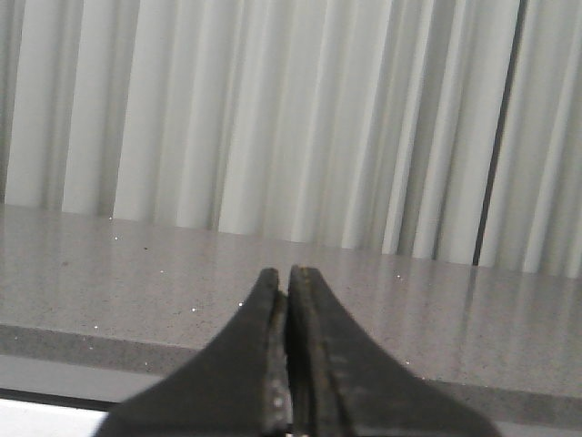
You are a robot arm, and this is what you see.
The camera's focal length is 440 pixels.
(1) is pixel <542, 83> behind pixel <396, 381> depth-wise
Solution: Yes.
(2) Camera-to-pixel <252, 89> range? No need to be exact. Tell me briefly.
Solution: Looks like 44 inches.
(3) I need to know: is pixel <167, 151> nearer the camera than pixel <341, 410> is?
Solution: No.
